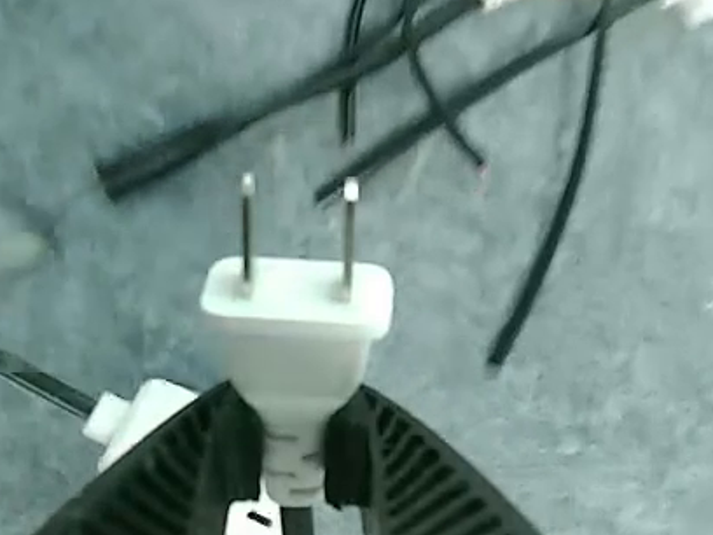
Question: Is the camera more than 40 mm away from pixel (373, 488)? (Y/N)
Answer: Y

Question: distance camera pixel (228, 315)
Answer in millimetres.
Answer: about 95 mm

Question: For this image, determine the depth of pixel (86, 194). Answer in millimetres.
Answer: about 224 mm

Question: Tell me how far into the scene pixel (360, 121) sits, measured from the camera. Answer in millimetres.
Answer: about 236 mm

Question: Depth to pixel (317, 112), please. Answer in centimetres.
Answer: about 23.6 cm

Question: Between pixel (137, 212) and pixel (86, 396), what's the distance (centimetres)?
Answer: about 5.3 cm

